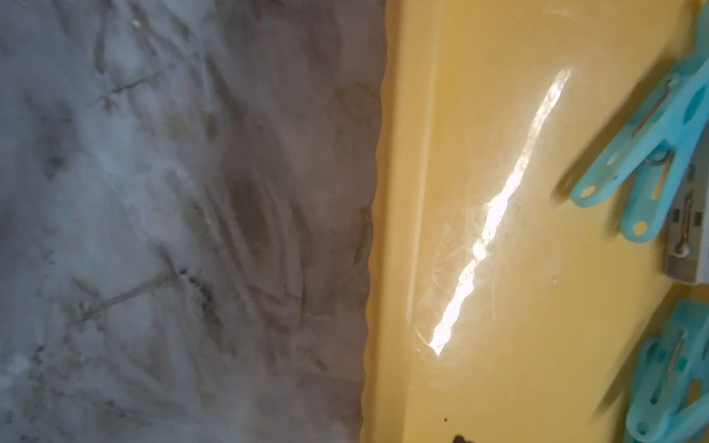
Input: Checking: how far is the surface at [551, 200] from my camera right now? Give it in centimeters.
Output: The distance from the camera to the surface at [551, 200] is 12.5cm.
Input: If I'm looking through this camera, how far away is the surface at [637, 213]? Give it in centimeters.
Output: From the viewpoint of this photo, the surface at [637, 213] is 12.4cm away.
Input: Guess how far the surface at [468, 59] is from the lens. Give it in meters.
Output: The z-distance from the camera to the surface at [468, 59] is 0.112m.
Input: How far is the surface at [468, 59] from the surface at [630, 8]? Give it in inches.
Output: The actual distance between the surface at [468, 59] and the surface at [630, 8] is close to 2.2in.
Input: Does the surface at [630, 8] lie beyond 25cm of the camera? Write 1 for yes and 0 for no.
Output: 0
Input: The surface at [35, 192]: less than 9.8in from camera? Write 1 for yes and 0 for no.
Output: 1
